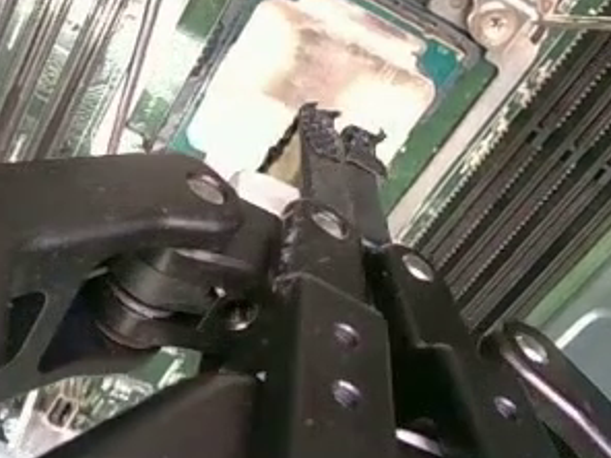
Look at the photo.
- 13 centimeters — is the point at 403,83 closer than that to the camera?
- No
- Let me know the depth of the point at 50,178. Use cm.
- 9.6 centimeters
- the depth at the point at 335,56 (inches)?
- 6.6 inches
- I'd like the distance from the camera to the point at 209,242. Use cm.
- 10.7 centimeters
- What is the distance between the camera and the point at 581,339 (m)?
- 0.213 meters
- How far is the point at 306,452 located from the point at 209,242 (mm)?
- 42 millimeters
